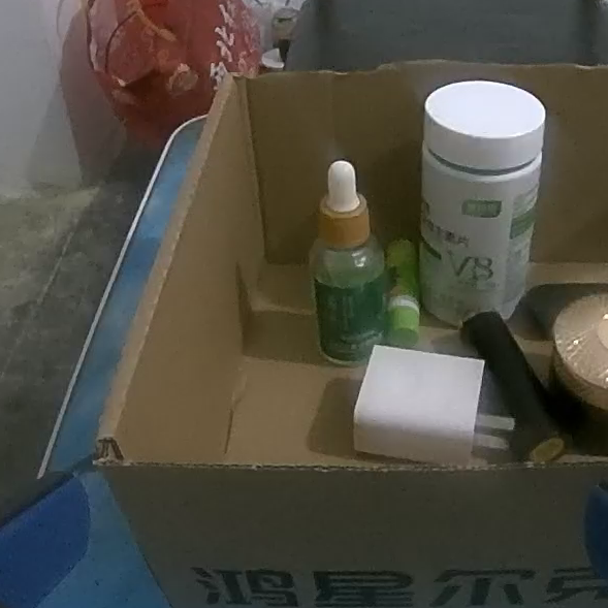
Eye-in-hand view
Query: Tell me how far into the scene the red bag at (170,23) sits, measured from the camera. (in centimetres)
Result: 107.5 cm
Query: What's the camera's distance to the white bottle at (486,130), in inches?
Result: 12.2 in
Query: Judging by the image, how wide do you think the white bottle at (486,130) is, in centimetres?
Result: 5.0 cm
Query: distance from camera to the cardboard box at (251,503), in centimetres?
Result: 19.8 cm
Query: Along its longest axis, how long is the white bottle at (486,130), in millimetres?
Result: 107 mm
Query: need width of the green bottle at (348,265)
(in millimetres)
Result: 31 mm
